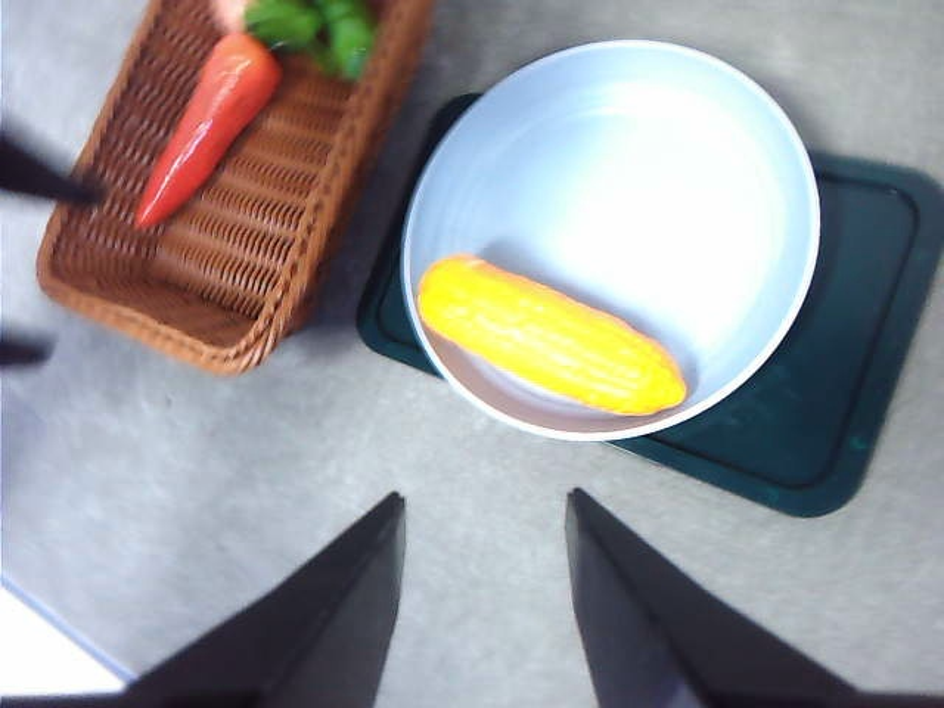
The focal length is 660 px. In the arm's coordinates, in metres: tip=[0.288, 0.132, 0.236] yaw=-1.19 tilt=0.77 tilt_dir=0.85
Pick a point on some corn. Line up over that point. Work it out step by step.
Corn: at (568, 347)
Spot straight below the gripper: (664, 541)
Gap right in the picture ~ -0.027 m
Gap up in the picture ~ 0.082 m
Picture right, in the arm's axes = (cos(yaw), sin(yaw)) = (cos(-1.19), sin(-1.19)) = (0.372, -0.928)
Picture up, in the arm's axes = (-sin(yaw), cos(yaw)) = (0.928, 0.372)
Move = gap right * picture right + gap up * picture up = -0.027 * (0.372, -0.928) + 0.082 * (0.928, 0.372) = (0.066, 0.056) m
Target = tip + move = (0.288, 0.132) + (0.066, 0.056) = (0.354, 0.188) m
Length of the move = sqrt(0.066**2 + 0.056**2) = 0.087 m
Lined up to begin with (within 0.02 m)? 0.087 >= 0.02, so no
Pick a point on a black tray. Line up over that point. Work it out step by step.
Black tray: at (788, 443)
Spot straight below the gripper: (664, 541)
Gap right in the picture ~ 0.057 m
Gap up in the picture ~ 0.042 m
Picture right, in the arm's axes = (cos(yaw), sin(yaw)) = (cos(-1.19), sin(-1.19)) = (0.372, -0.928)
Picture up, in the arm's axes = (-sin(yaw), cos(yaw)) = (0.928, 0.372)
Move = gap right * picture right + gap up * picture up = 0.057 * (0.372, -0.928) + 0.042 * (0.928, 0.372) = (0.060, -0.037) m
Target = tip + move = (0.288, 0.132) + (0.060, -0.037) = (0.348, 0.095) m
Length of the move = sqrt(0.060**2 + (-0.037)**2) = 0.070 m
Lined up to begin with (within 0.02 m)? 0.070 >= 0.02, so no
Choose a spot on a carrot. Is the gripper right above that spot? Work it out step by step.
Carrot: at (241, 74)
Spot straight below the gripper: (664, 541)
Gap right in the picture ~ -0.217 m
Gap up in the picture ~ 0.268 m
Picture right, in the arm's axes = (cos(yaw), sin(yaw)) = (cos(-1.19), sin(-1.19)) = (0.372, -0.928)
Picture up, in the arm's axes = (-sin(yaw), cos(yaw)) = (0.928, 0.372)
Move = gap right * picture right + gap up * picture up = -0.217 * (0.372, -0.928) + 0.268 * (0.928, 0.372) = (0.168, 0.301) m
Target = tip + move = (0.288, 0.132) + (0.168, 0.301) = (0.456, 0.433) m
Length of the move = sqrt(0.168**2 + 0.301**2) = 0.345 m
Lined up (within 0.02 m)? 0.345 >= 0.02, so no
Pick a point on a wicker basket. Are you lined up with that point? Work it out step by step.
Wicker basket: at (211, 286)
Spot straight below the gripper: (664, 541)
Gap right in the picture ~ -0.261 m
Gap up in the picture ~ 0.153 m
Picture right, in the arm's axes = (cos(yaw), sin(yaw)) = (cos(-1.19), sin(-1.19)) = (0.372, -0.928)
Picture up, in the arm's axes = (-sin(yaw), cos(yaw)) = (0.928, 0.372)
Move = gap right * picture right + gap up * picture up = -0.261 * (0.372, -0.928) + 0.153 * (0.928, 0.372) = (0.045, 0.299) m
Target = tip + move = (0.288, 0.132) + (0.045, 0.299) = (0.333, 0.431) m
Length of the move = sqrt(0.045**2 + 0.299**2) = 0.302 m
Lined up (within 0.02 m)? 0.302 >= 0.02, so no
